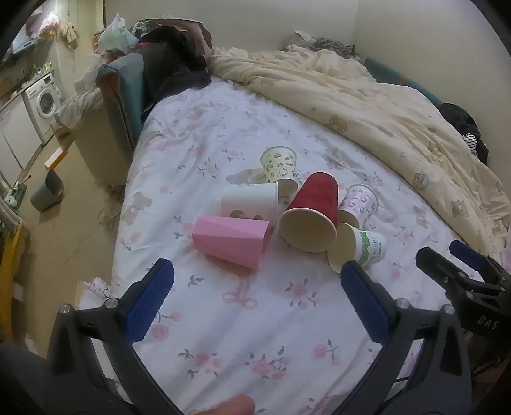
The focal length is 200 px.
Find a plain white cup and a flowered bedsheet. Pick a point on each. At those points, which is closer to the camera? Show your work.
Plain white cup: pixel (251, 199), depth ≈ 27.6 cm
Flowered bedsheet: pixel (243, 319), depth ≈ 21.9 cm
Depths: 21.9 < 27.6
Closer to the camera: flowered bedsheet
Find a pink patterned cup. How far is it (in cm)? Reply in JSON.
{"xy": [359, 204], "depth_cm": 29.3}
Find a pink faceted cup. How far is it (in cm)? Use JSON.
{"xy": [232, 241], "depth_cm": 23.6}
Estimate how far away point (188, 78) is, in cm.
71.1
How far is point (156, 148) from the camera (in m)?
0.382
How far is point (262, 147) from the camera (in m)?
0.445
